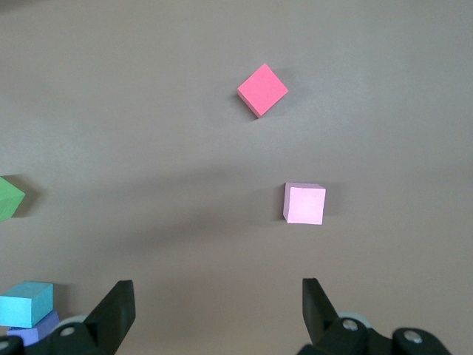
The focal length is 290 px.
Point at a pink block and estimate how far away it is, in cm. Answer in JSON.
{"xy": [263, 89], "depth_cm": 46.0}
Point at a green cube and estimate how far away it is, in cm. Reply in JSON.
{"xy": [12, 196], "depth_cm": 52.9}
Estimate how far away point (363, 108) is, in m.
0.52
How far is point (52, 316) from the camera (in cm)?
57.4
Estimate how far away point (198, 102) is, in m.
0.53
